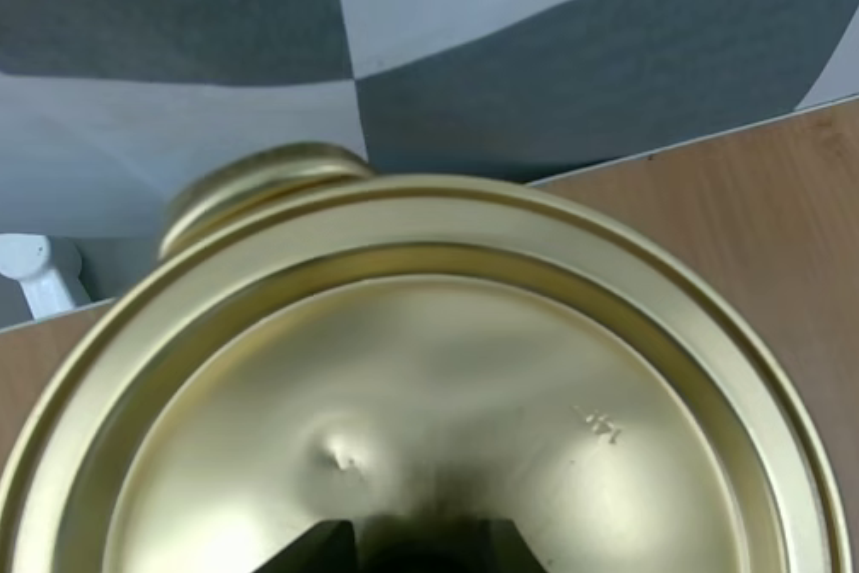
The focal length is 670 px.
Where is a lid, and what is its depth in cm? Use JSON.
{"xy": [418, 352], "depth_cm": 14.6}
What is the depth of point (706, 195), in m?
0.24
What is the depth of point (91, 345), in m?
0.14
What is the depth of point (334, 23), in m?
0.14
